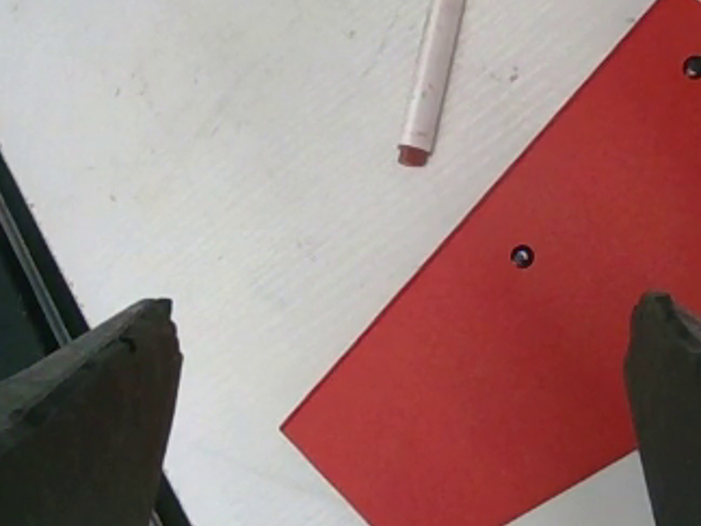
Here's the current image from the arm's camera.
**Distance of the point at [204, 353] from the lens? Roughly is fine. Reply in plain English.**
40 cm from the camera.

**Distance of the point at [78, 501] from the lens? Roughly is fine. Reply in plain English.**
11 cm from the camera.

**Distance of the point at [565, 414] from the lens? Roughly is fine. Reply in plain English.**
32 cm from the camera.

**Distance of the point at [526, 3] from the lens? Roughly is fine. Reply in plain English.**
35 cm from the camera.

